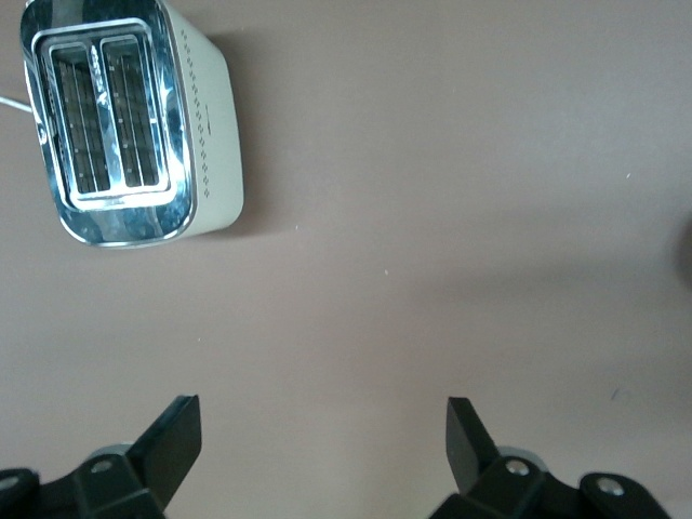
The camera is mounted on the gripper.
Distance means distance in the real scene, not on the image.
Distance, the point at column 428, row 168 to the point at column 229, row 150? A rough figure will do.

26 cm

Tell me how far into the scene the point at column 327, row 93 sits, measured from the camera. A rough figure will do.

55 cm

Can you tell if the point at column 82, row 62 is more than 19 cm away from the camera?

yes

What depth does the camera see the point at column 428, row 168 at? A rough figure will do.

56 cm

Less than 110 cm from the camera: is that where the point at column 619, row 111 is?

yes

Has the point at column 229, row 150 got more than 31 cm of space between it and the camera?

yes

